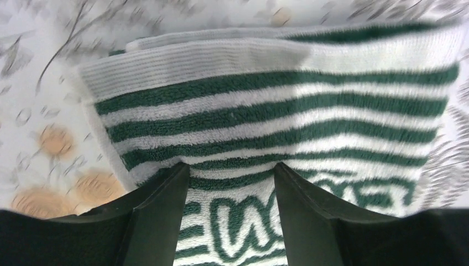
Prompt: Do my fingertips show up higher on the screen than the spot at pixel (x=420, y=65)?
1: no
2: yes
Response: 1

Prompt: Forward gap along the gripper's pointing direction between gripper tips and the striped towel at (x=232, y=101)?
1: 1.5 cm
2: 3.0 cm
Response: 1

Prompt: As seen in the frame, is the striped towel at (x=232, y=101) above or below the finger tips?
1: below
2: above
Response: 2

